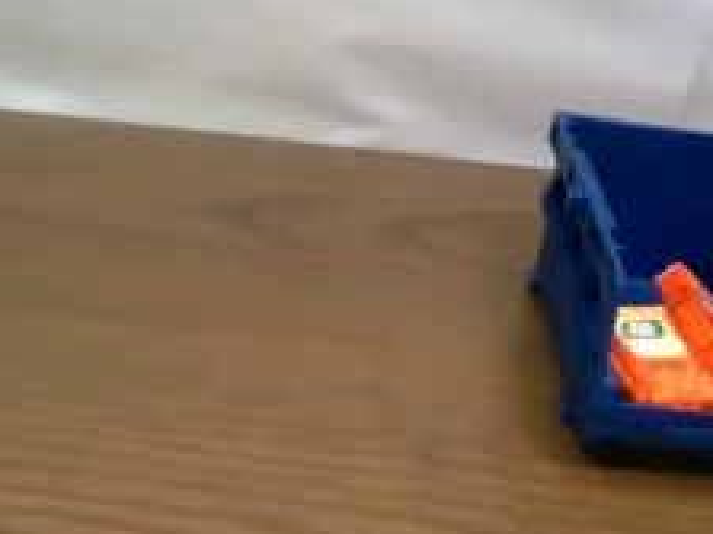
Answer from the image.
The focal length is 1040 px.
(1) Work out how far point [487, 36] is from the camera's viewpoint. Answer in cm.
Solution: 58.4 cm from the camera.
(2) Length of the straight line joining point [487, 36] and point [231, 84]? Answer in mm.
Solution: My estimate is 147 mm.
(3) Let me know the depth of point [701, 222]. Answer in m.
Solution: It's about 0.489 m away.
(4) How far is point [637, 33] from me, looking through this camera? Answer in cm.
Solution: That's 58.1 cm.
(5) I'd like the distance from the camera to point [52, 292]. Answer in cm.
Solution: Around 45.3 cm.
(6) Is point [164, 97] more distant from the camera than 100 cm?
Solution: no
